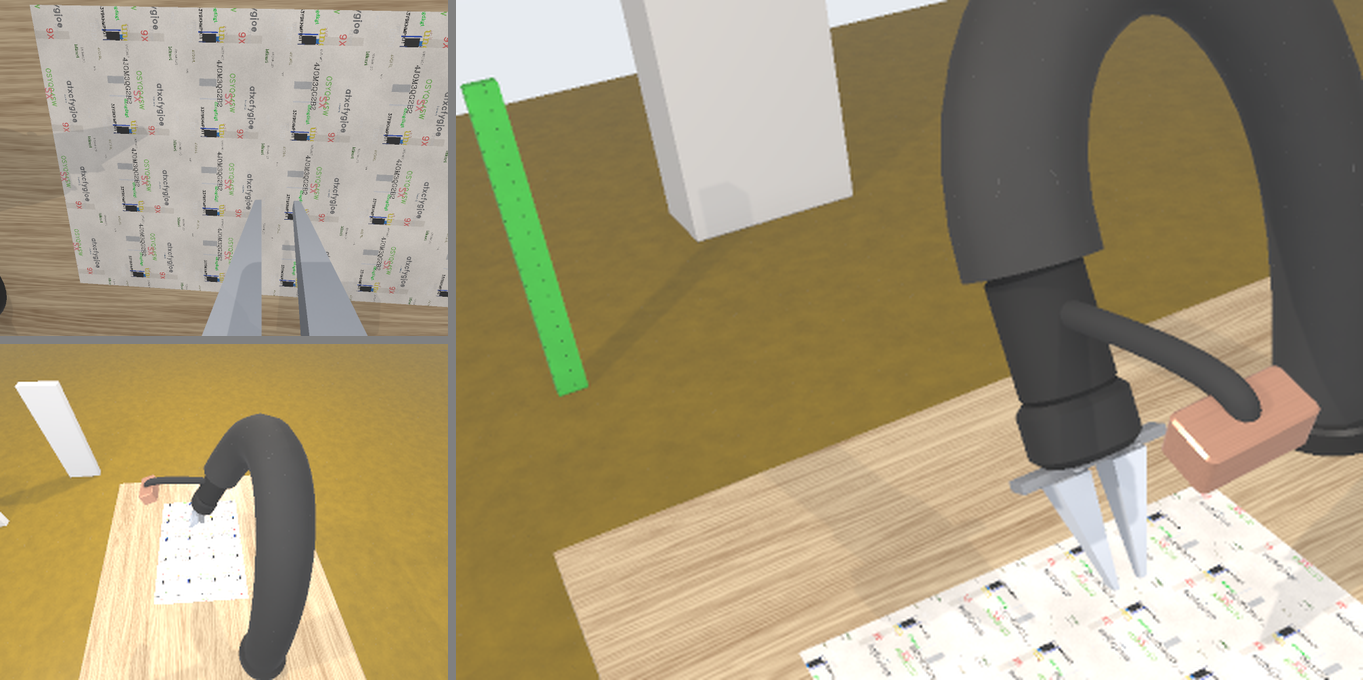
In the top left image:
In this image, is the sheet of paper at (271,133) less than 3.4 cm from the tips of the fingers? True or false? False.
